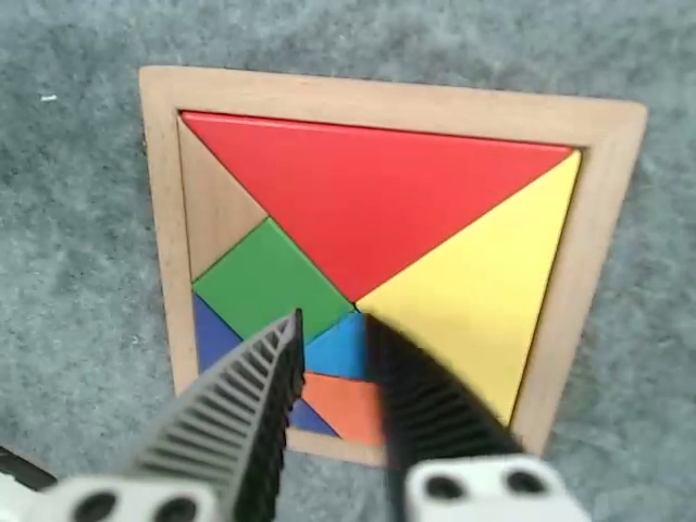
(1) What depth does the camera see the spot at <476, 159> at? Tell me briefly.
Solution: It's about 11.8 cm away.
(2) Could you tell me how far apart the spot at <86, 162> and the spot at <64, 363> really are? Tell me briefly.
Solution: roughly 8.3 cm
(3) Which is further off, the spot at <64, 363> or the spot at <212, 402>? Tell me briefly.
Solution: It's the spot at <64, 363>.
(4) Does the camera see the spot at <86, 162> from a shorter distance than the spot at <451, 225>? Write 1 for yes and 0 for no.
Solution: 0
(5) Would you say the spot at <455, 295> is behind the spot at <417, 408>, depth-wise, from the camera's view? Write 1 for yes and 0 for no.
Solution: 1
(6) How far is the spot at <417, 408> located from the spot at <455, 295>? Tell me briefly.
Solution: Somewhere around 5.0 cm.
